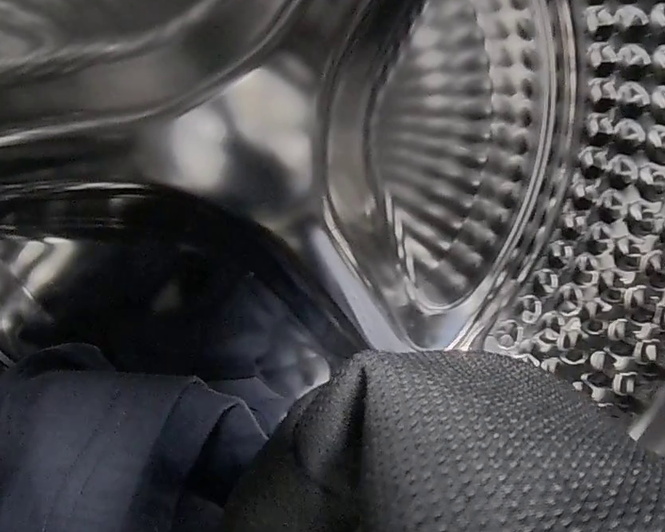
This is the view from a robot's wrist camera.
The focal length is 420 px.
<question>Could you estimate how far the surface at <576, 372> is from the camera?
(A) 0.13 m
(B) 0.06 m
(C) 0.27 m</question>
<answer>(C)</answer>
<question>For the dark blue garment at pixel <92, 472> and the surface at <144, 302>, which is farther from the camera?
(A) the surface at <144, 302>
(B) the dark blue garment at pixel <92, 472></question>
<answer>(A)</answer>
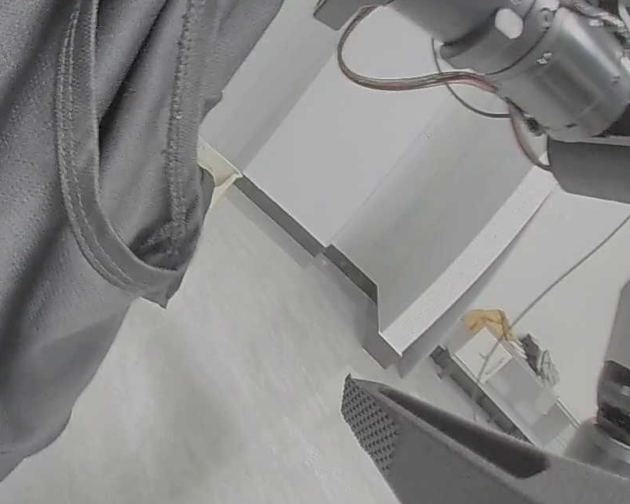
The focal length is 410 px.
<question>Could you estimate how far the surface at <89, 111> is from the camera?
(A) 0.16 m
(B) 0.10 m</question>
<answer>(B)</answer>
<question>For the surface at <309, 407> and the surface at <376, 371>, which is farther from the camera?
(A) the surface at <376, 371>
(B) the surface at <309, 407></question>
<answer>(A)</answer>
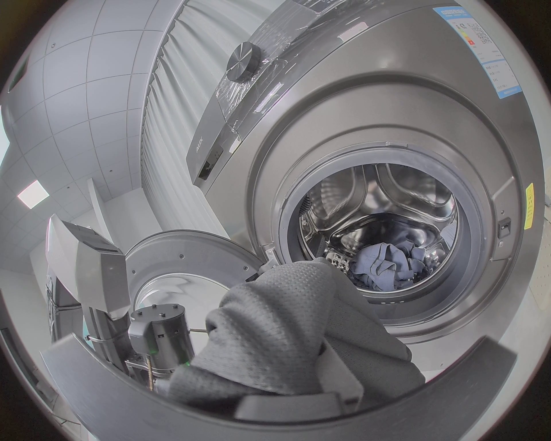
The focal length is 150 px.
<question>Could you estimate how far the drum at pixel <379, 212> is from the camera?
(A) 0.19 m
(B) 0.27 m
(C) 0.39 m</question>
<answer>(C)</answer>
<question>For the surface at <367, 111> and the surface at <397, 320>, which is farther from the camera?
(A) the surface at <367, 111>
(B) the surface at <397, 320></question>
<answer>(B)</answer>
